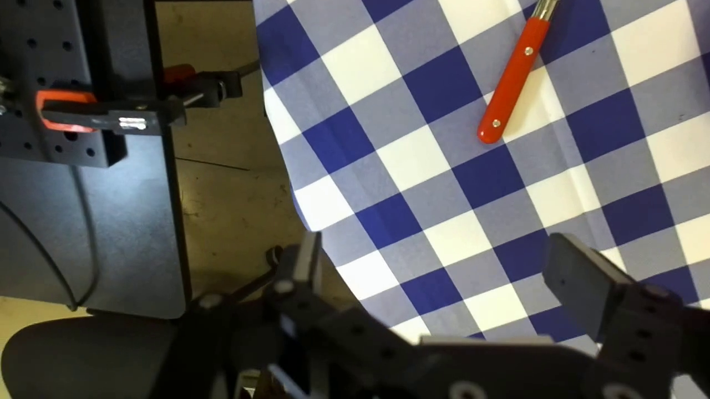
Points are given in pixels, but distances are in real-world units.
The spot at (395, 172) lies at a distance from the spot at (689, 177) of about 8.8 inches.
The spot at (228, 181) sits 50.7 inches from the camera.
The z-distance from the camera to the spot at (20, 182) is 14.0 inches.
In camera coordinates, the spot at (689, 177) has a depth of 12.2 inches.
